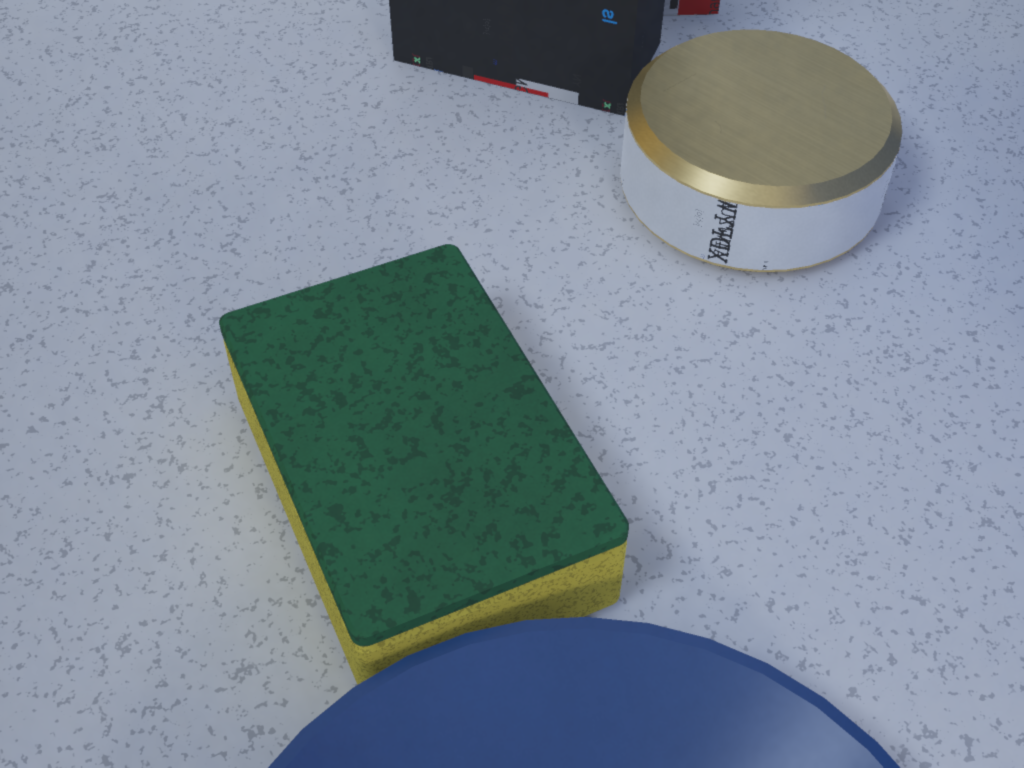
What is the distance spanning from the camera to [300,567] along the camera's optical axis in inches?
12.80

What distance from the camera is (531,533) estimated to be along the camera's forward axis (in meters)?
0.29

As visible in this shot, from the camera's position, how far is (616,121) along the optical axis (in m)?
0.44

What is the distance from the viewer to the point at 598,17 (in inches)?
16.37

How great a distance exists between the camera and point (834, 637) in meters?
0.31

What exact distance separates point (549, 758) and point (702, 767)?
34 mm

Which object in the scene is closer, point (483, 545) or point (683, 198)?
point (483, 545)

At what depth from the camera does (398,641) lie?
283 millimetres

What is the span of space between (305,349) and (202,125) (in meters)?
0.15

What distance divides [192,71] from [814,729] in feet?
1.04

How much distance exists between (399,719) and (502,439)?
0.07 meters

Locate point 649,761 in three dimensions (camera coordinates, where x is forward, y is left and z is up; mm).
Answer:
(283, -31, -84)

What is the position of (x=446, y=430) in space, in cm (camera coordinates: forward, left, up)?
(31.1, 1.6, -1.1)

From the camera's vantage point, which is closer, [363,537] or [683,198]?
[363,537]

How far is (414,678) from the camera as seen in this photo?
28.2 cm

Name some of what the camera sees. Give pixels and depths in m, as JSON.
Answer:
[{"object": "sponge", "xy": [421, 459], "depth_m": 0.305}]

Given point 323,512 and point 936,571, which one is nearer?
point 323,512

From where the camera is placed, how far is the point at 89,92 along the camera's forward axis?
45.0cm
